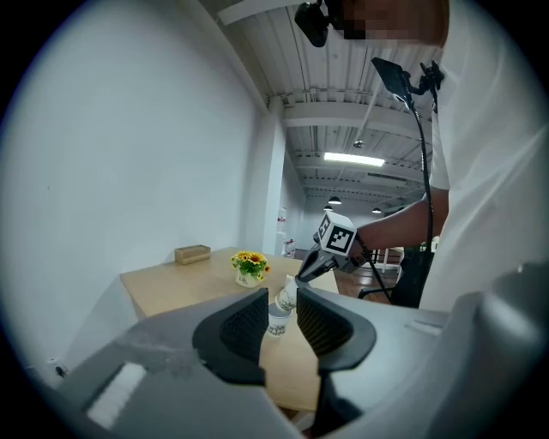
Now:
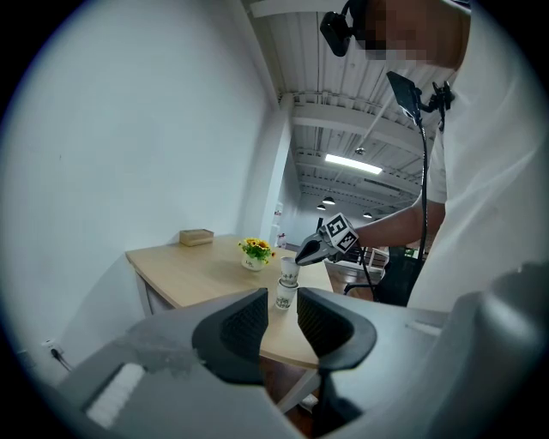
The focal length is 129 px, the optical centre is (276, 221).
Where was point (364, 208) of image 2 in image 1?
[373, 204]
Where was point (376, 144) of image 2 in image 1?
[374, 135]
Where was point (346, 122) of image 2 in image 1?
[339, 116]
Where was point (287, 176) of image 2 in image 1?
[288, 181]
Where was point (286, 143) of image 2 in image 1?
[280, 147]
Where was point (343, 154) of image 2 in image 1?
[342, 150]
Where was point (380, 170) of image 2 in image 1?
[383, 161]
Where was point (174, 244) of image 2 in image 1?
[169, 263]
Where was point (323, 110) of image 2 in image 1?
[314, 107]
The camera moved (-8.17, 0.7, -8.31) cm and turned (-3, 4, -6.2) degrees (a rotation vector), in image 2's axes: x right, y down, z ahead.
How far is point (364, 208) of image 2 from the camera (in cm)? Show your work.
Same point in image 1: (373, 204)
Lens distortion: too large to triangulate
Depth ≈ 419.7 cm
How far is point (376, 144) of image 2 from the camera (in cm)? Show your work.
Same point in image 1: (374, 135)
Lens distortion: too large to triangulate
Depth ≈ 195.6 cm
